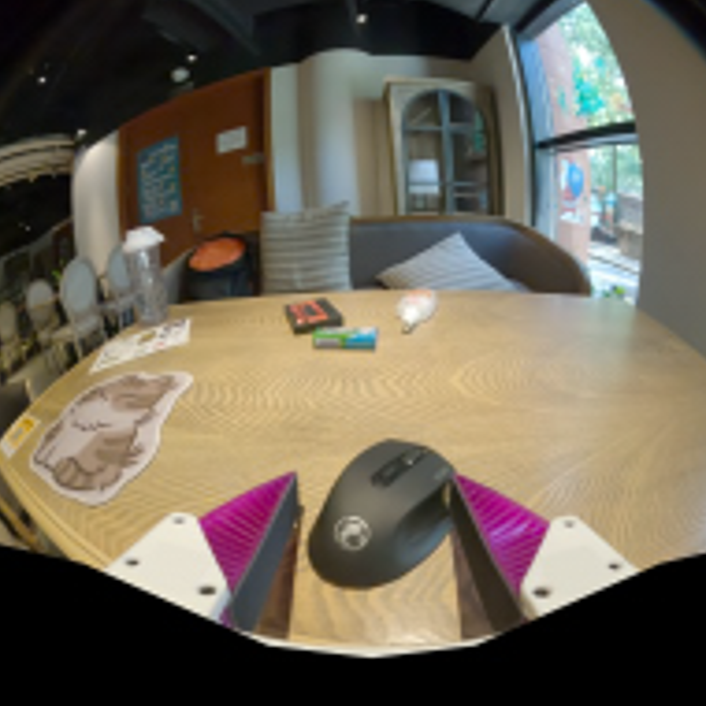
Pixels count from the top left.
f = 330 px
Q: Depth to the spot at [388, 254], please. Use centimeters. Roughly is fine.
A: 149 centimeters
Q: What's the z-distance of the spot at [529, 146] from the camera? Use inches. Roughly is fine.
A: 64 inches
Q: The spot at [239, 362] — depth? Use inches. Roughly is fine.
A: 17 inches
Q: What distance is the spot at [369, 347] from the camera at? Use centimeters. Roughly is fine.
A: 43 centimeters
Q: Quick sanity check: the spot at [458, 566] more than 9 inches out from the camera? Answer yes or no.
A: no
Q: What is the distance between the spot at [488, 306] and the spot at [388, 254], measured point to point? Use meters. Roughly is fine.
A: 1.00 meters
